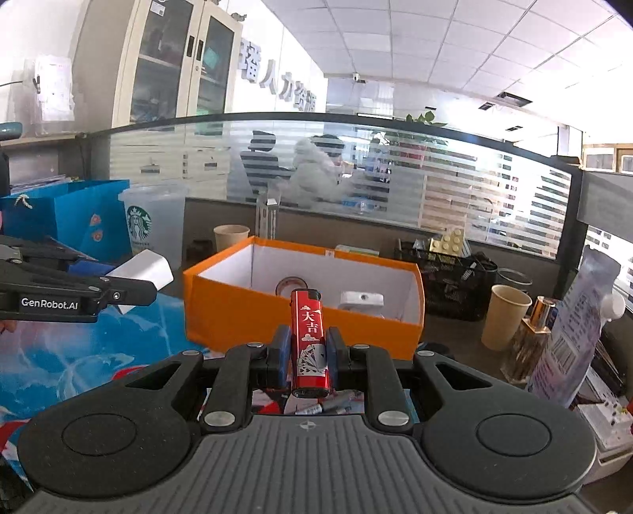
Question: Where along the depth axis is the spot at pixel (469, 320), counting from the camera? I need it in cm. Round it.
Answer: 50 centimeters

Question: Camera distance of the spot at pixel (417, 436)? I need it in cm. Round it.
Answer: 5 centimeters

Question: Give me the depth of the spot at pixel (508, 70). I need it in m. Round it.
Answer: 2.45 meters

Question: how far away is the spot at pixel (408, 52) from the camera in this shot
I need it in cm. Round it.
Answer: 290 centimeters

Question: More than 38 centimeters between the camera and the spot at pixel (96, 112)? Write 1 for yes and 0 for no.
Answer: 1

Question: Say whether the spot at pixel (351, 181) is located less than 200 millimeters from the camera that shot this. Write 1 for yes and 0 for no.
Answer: 0

